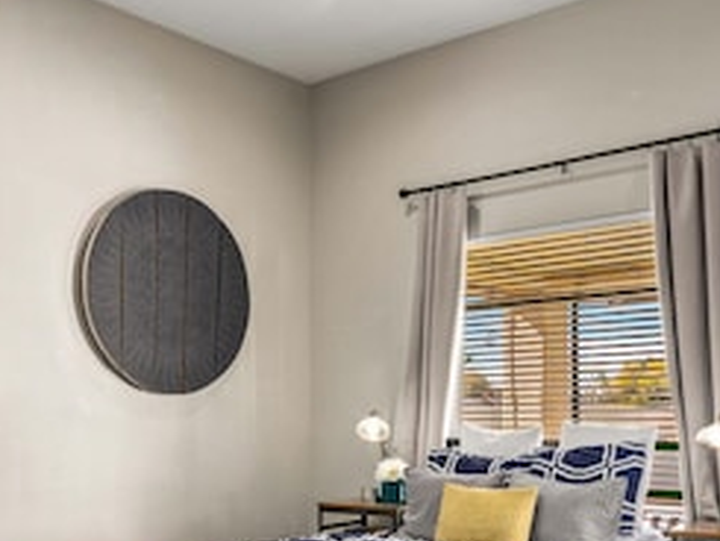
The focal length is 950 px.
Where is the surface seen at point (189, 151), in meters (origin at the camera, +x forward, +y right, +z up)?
(5.81, -0.99, 0.67)

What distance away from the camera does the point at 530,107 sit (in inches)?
216

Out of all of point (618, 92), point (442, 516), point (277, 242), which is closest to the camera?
point (442, 516)

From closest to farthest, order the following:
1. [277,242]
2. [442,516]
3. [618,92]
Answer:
[442,516] → [618,92] → [277,242]

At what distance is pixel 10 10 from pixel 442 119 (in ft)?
7.90

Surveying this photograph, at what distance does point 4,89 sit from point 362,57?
2.19 metres

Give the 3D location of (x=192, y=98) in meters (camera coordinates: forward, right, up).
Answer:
(5.87, -0.97, 0.98)

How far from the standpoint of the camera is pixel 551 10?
5.46 m

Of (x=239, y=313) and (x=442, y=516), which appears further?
(x=239, y=313)

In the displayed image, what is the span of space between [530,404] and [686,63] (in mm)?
1962

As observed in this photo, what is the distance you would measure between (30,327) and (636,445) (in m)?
3.05

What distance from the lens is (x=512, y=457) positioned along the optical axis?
4697mm

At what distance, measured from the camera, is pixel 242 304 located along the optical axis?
5902mm

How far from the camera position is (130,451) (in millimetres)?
5231

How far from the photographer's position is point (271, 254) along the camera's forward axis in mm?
6223

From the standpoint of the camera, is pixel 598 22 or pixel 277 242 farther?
pixel 277 242

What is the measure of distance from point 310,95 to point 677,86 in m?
2.62

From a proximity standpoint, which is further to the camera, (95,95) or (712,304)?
(95,95)

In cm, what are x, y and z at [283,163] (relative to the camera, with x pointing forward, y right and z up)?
(641, -49, 67)

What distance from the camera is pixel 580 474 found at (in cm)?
439

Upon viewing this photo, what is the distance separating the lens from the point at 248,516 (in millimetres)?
5805

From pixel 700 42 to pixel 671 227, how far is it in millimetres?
922

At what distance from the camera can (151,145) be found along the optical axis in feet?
18.4
